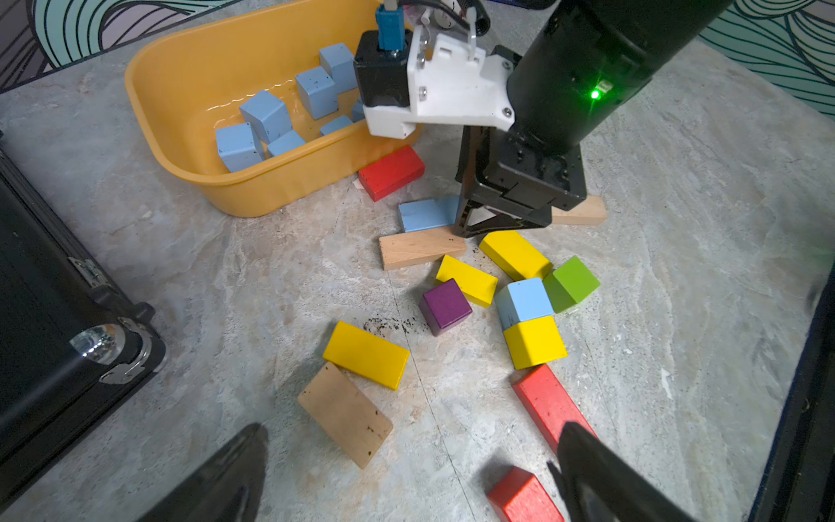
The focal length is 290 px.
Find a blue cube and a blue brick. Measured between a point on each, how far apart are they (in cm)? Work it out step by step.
Blue cube: pixel (317, 88), depth ≈ 29.1 cm
Blue brick: pixel (523, 303), depth ≈ 22.8 cm
Difference in the image plane ≈ 26.5 cm
Depth difference = 29.1 − 22.8 = 6.3 cm
Total distance = √(difference in the image plane² + depth difference²) = √(26.5² + 6.3²) = 27.2 cm
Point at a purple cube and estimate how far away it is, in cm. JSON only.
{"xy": [445, 307], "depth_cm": 22.2}
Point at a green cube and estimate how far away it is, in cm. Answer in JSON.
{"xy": [572, 281], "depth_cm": 23.9}
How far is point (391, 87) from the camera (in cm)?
16.7
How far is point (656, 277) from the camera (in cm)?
28.4
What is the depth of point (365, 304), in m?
0.25
